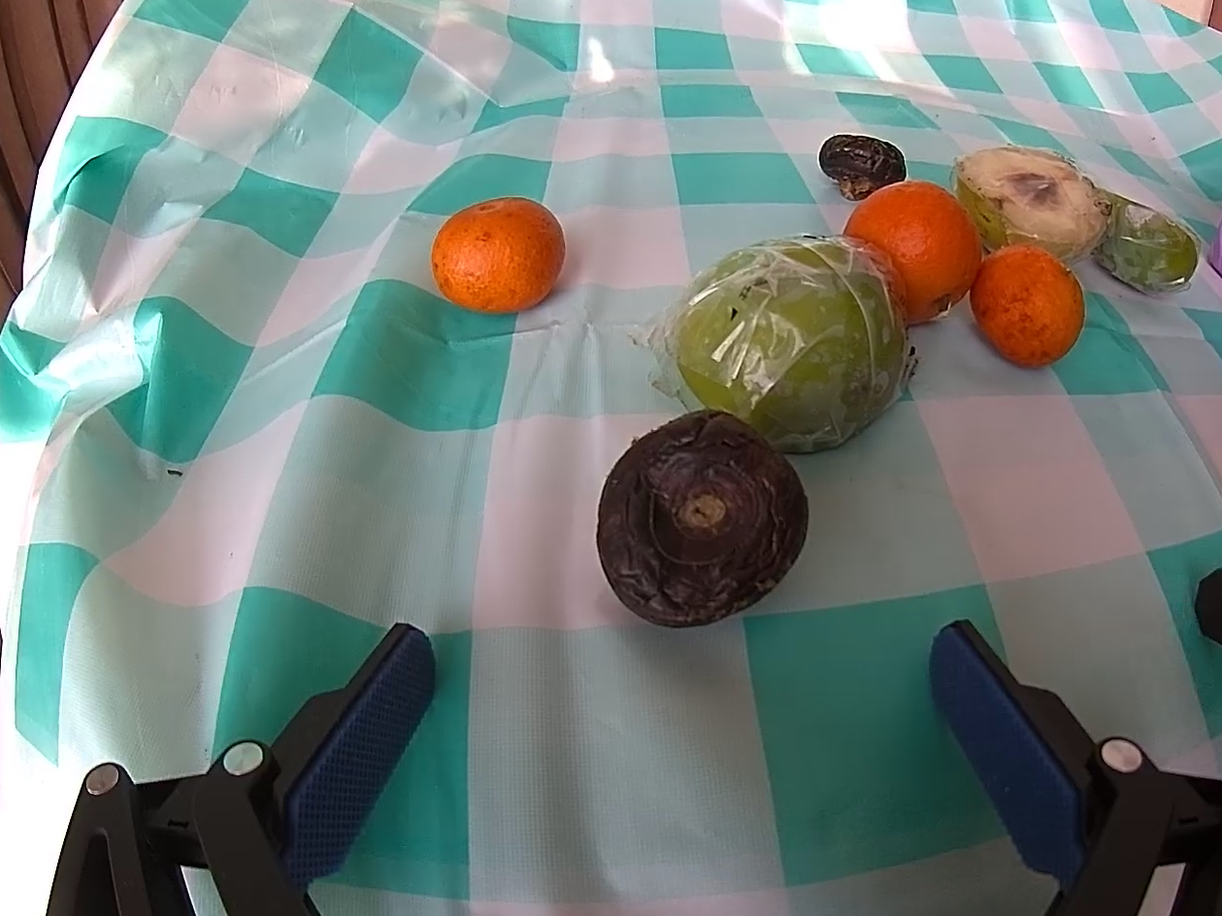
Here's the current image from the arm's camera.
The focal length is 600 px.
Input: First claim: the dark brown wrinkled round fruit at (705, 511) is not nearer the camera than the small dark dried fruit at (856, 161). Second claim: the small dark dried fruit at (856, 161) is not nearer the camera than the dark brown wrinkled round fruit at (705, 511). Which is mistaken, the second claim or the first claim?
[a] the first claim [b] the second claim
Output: a
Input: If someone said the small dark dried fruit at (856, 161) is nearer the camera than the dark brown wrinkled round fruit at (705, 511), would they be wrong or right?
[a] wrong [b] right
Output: a
